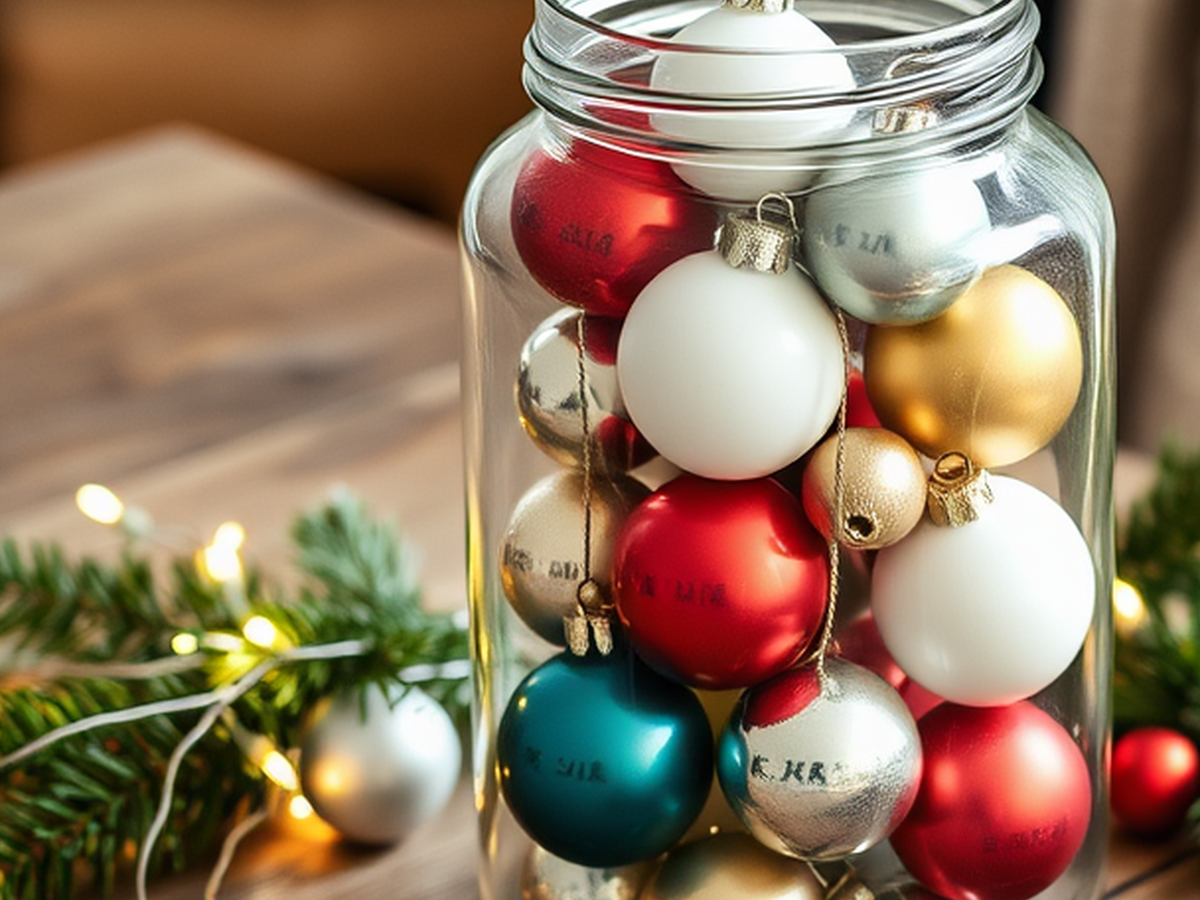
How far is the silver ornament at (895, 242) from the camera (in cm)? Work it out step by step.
Edge pixels: (801, 238), (988, 238)
Physical size ≈ 3.7 cm
Size in the image = 988 − 801 = 187 px
Focal length ≈ 2400 px
Depth = focal length × physical size ÷ size in the image = 2400 × 3.7 ÷ 187 = 47.5 cm
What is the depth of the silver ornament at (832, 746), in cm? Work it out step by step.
Edge pixels: (717, 764), (922, 763)
Physical size ≈ 4.2 cm
Size in the image = √((922 − 717)² + (764 − 763)²) = 205 px
Depth = focal length × physical size ÷ size in the image = 2400 × 4.2 ÷ 205 = 49.2 cm
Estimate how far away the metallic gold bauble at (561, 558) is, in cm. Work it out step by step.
Edge pixels: (606, 476), (549, 641)
Physical size ≈ 3.7 cm
Size in the image = √((606 − 549)² + (641 − 476)²) = 175 px
Depth = focal length × physical size ÷ size in the image = 2400 × 3.7 ÷ 175 = 50.7 cm
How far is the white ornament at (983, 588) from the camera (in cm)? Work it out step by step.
Edge pixels: (899, 662), (1080, 532)
Physical size ≈ 4.6 cm
Size in the image = √((1080 − 899)² + (662 − 532)²) = 223 px
Depth = focal length × physical size ÷ size in the image = 2400 × 4.6 ÷ 223 = 49.5 cm
